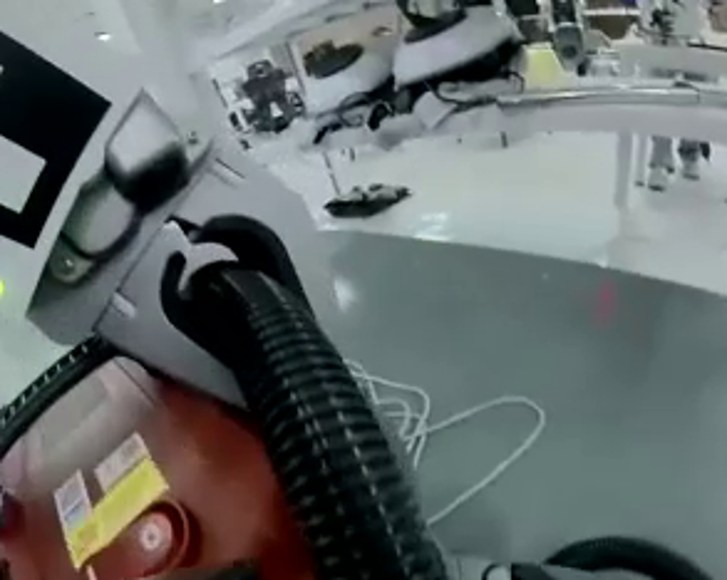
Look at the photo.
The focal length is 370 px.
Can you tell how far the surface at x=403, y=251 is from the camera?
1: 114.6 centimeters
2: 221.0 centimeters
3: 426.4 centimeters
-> 1
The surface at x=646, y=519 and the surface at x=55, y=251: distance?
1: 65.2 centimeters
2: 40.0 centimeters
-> 1
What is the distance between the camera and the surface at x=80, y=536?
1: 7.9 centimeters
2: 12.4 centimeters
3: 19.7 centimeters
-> 2
